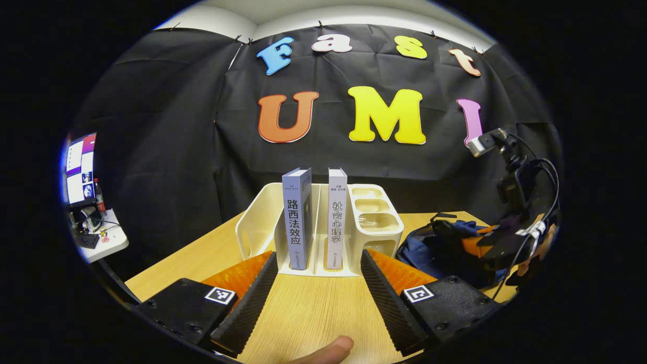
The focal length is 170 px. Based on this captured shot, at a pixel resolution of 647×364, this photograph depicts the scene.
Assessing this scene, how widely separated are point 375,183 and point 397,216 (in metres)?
0.367

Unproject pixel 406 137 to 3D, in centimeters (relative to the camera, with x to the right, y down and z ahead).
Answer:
(34.6, -21.1, 61.4)

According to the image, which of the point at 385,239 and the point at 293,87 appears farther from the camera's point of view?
the point at 293,87

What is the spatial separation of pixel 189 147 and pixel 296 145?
53.2 cm

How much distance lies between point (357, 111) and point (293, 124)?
11.13 inches

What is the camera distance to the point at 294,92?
677 millimetres

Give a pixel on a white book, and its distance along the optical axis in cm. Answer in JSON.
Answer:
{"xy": [337, 219], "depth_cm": 27.5}

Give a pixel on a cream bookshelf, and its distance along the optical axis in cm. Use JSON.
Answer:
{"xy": [375, 224], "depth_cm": 34.1}

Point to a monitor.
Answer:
(81, 172)

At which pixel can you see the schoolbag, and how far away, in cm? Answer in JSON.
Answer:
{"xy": [424, 251], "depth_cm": 31.0}

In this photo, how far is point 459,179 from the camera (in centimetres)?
59.7

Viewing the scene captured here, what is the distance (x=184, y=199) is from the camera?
57.8cm

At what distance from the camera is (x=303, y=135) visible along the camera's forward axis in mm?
683

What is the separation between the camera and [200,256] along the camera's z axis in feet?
0.978

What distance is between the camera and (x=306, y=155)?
0.692 m

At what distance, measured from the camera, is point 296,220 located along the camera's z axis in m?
0.271

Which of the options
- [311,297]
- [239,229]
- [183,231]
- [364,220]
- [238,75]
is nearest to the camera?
[311,297]

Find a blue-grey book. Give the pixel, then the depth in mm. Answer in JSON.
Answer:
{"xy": [297, 219], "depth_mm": 270}

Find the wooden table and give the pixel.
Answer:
[309,314]

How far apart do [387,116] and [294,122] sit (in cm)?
40.2

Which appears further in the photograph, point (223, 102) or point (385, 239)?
point (223, 102)

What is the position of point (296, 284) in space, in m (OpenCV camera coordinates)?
(-0.047, 0.212, 0.247)

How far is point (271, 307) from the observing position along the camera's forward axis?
0.182 m
